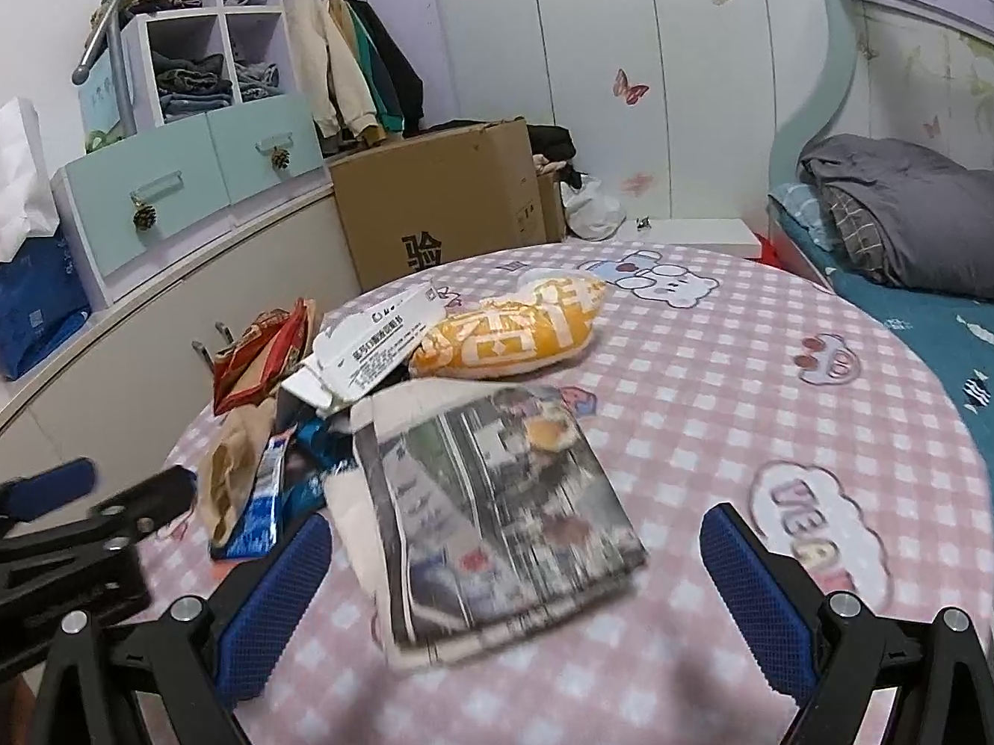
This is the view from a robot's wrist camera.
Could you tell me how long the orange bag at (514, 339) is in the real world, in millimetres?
129 millimetres

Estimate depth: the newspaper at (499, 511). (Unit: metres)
0.175 metres

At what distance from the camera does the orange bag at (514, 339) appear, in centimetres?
28.0 centimetres

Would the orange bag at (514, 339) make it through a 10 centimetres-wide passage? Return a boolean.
True

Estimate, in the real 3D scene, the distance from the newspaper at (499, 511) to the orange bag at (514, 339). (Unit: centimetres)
12.9 centimetres

